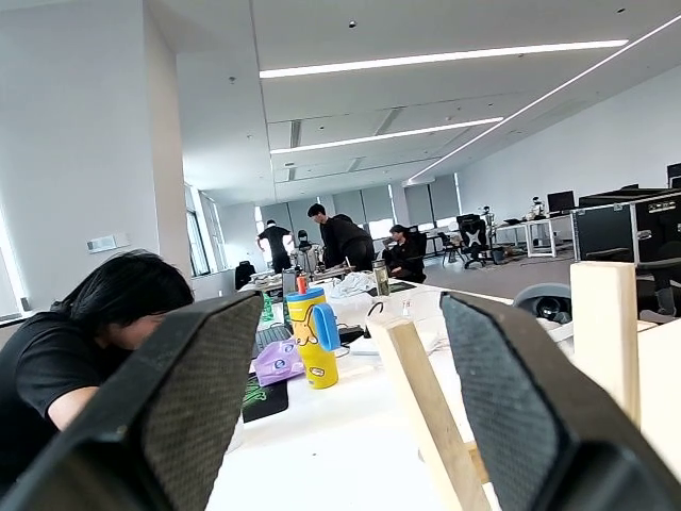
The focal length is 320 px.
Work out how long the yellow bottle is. around 209 mm
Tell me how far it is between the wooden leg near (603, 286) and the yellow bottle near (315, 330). around 508 mm
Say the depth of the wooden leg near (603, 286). around 229 mm
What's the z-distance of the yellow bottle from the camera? around 660 mm
